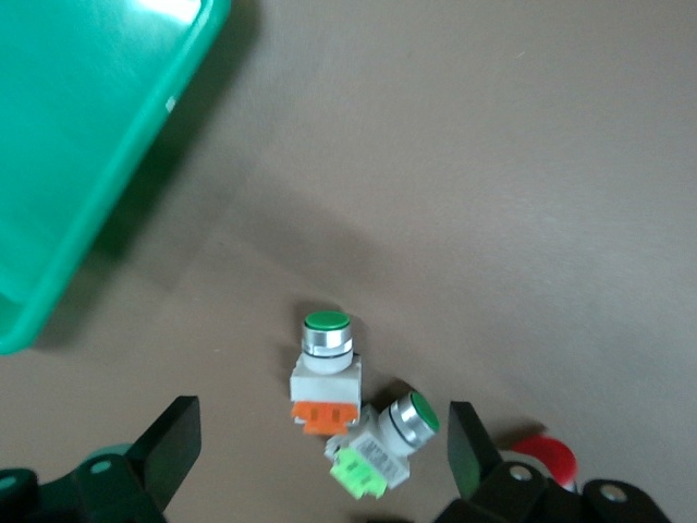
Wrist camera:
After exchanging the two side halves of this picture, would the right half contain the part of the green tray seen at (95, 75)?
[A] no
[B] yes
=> [B] yes
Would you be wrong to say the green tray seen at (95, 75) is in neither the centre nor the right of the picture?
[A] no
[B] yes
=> [A] no
